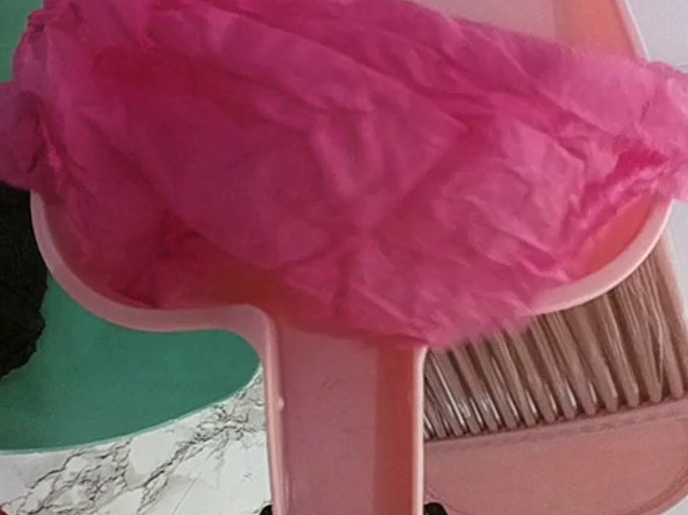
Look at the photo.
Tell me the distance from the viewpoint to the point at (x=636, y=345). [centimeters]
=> roughly 11.6 centimeters
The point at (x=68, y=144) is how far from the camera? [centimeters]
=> roughly 6.7 centimeters
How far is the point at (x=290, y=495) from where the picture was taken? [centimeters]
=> roughly 7.8 centimeters
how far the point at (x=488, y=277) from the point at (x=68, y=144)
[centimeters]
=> roughly 6.7 centimeters
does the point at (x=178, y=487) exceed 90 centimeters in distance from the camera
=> no
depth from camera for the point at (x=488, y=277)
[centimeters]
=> roughly 7.3 centimeters
